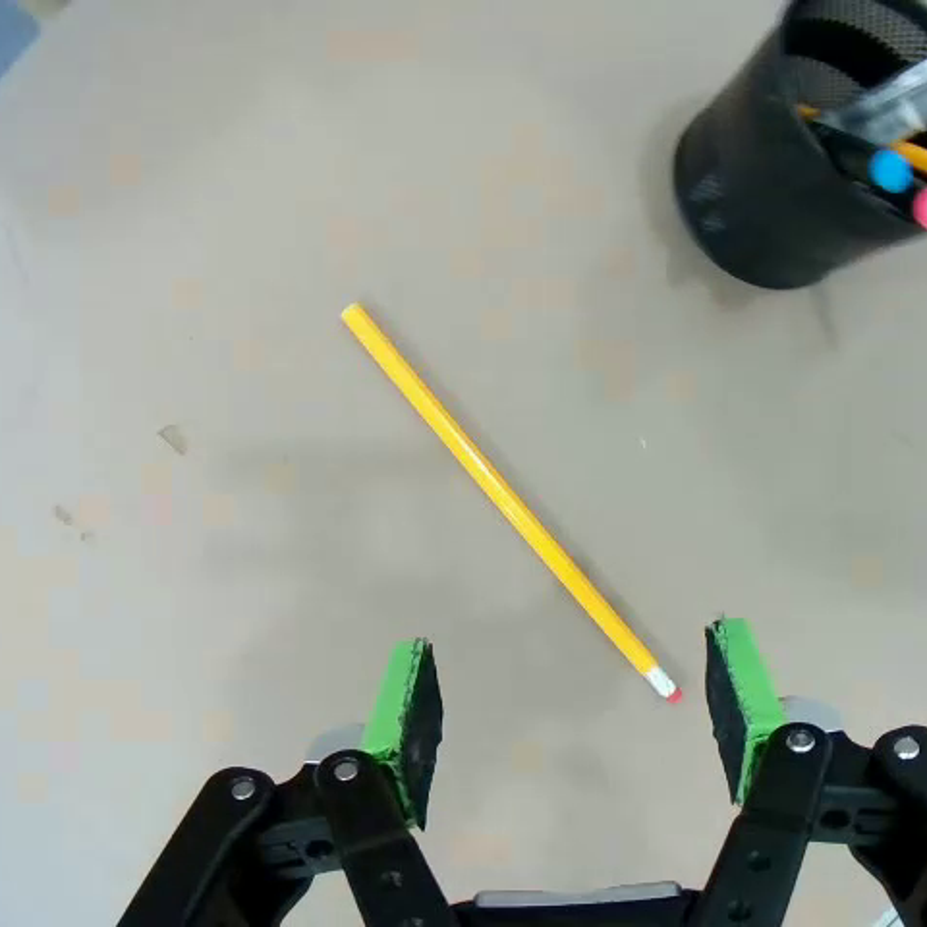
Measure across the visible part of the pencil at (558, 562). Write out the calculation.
Real span: about 18.9 cm
Edge pixels: (346, 308), (675, 702)
Span in pixels = sqrt((675 - 346)^2 + (702 - 308)^2) = 513 px
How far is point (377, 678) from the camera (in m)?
0.246
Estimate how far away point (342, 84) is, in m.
0.229
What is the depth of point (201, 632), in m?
0.236
